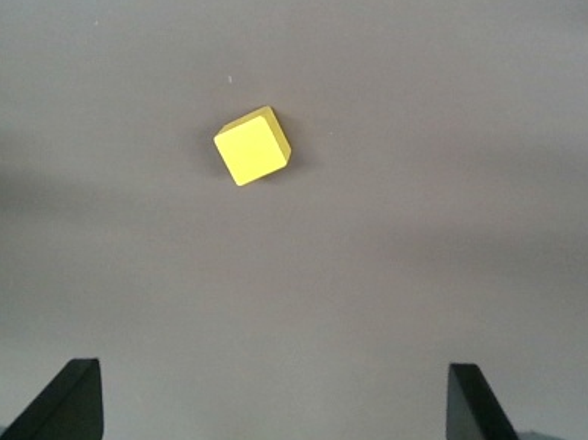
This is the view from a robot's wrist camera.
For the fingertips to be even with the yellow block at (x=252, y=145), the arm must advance 35.3 centimetres.
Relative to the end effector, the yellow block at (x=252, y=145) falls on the left.
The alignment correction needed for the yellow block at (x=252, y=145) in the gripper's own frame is 4.4 centimetres left and 3.5 centimetres up.
